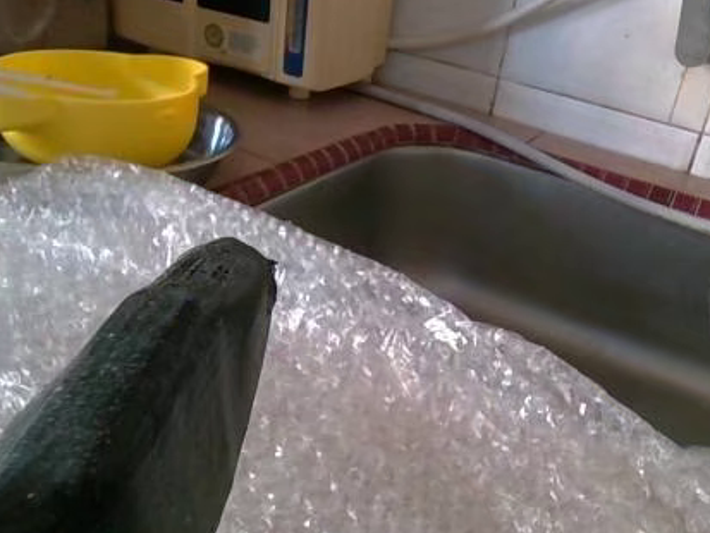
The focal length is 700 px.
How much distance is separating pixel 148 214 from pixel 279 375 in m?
0.11

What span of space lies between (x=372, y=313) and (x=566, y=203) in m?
0.35

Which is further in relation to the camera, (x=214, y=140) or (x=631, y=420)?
(x=214, y=140)

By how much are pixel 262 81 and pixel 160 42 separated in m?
0.09

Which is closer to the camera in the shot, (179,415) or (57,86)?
(179,415)

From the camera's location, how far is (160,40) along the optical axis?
60.3cm

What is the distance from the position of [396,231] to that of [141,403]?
0.53 metres

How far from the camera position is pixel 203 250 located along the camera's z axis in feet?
0.30

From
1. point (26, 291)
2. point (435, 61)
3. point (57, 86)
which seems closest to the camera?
point (26, 291)

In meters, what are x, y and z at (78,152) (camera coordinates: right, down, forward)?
(-0.138, -0.058, 0.357)

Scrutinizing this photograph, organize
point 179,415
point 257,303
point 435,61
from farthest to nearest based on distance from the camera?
point 435,61
point 257,303
point 179,415

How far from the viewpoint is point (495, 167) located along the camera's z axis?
56.8cm

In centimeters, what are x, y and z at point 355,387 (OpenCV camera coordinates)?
(0.0, 3.7, 21.8)

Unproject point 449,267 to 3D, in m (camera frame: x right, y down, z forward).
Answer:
(0.084, 0.000, 0.608)

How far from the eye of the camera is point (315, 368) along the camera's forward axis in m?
0.22

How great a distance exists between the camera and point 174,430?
0.222ft

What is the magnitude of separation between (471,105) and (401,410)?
500 mm

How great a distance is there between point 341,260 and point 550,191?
0.33 m

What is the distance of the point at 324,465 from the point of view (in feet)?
0.63

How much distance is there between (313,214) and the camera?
0.49 meters

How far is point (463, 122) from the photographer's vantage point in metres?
0.59

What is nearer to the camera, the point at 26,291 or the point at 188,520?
the point at 188,520

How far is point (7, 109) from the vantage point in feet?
1.12
